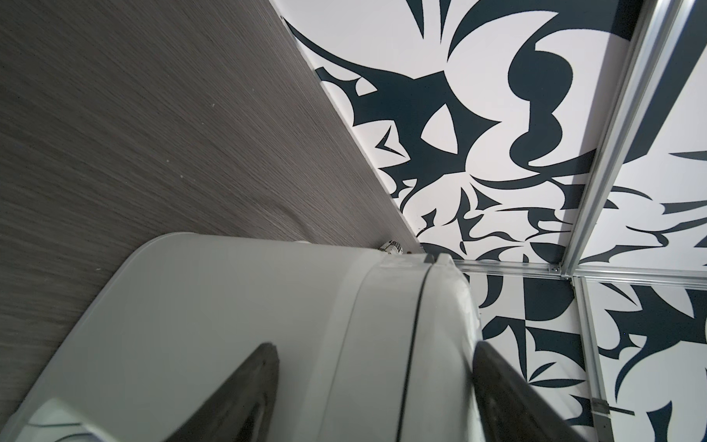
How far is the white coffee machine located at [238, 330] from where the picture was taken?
about 12.2 centimeters
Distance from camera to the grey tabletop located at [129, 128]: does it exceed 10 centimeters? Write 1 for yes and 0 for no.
1
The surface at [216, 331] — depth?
about 12.7 centimeters
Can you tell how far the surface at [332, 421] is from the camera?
about 9.0 centimeters
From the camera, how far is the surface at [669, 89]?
about 31.4 centimeters
